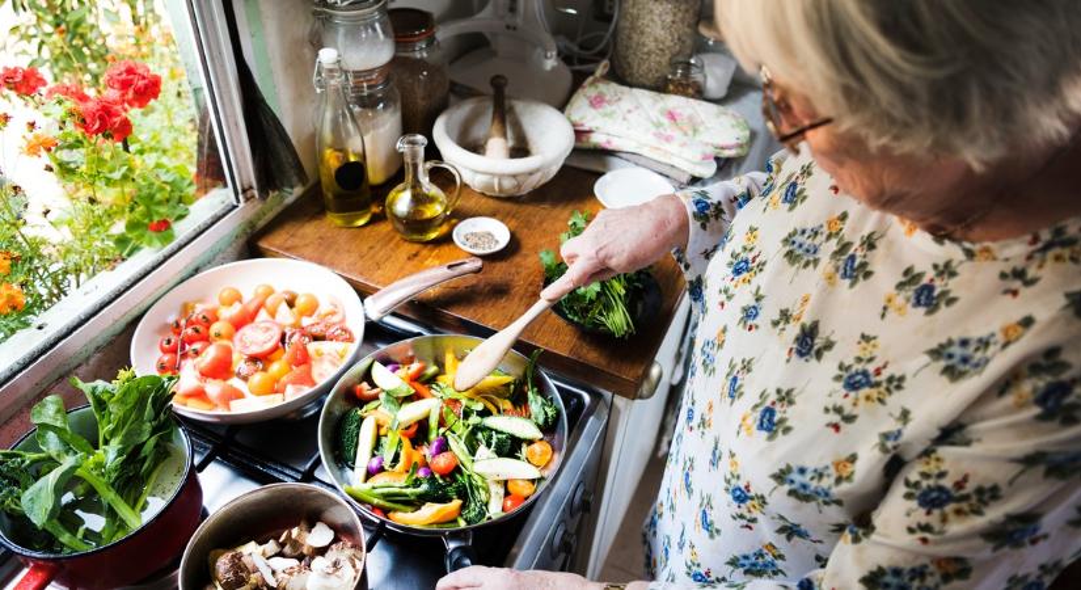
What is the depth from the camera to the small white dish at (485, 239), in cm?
127.2
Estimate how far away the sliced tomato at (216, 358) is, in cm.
99.4
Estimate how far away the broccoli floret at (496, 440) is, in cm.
95.0
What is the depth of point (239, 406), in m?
1.040
